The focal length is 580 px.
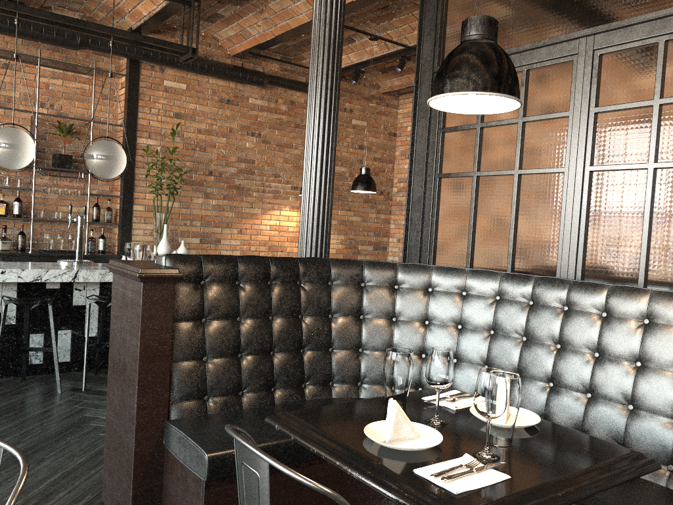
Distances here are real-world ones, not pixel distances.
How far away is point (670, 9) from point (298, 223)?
19.6 feet

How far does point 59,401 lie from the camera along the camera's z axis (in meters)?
4.19

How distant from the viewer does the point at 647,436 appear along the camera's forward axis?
2.23m

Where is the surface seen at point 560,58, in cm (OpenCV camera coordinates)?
(122, -106, 318)

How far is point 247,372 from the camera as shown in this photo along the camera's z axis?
276 cm

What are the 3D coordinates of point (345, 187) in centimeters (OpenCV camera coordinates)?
(13, -97, 870)

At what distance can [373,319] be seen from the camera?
3104mm

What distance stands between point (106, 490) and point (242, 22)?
540 cm

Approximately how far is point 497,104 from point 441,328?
1.42 m

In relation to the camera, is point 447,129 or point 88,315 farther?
point 88,315

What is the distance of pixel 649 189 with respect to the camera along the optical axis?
110 inches

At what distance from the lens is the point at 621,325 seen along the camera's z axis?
7.89 feet

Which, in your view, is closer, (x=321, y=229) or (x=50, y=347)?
(x=321, y=229)

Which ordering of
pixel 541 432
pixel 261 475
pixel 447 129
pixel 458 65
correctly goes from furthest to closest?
pixel 447 129 → pixel 541 432 → pixel 458 65 → pixel 261 475

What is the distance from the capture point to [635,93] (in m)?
2.86

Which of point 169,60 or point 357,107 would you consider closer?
point 169,60

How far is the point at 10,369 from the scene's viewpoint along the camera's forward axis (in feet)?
15.4

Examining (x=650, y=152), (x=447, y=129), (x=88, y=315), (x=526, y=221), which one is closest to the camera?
(x=650, y=152)

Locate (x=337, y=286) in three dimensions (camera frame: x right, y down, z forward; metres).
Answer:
(0.01, 0.18, 3.10)

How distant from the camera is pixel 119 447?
102 inches

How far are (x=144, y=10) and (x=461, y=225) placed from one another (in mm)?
4418

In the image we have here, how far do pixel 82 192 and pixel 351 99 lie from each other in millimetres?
3997

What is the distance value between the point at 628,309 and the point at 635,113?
106 centimetres
